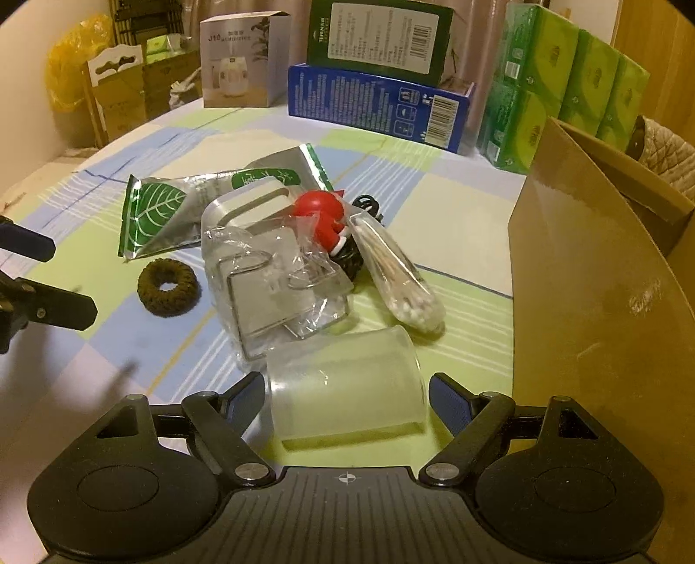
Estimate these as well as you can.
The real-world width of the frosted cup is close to 4.4cm.
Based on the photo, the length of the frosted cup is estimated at 6.4cm.
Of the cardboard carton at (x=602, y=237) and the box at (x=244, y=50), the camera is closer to the cardboard carton.
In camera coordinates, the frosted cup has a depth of 13.3cm.
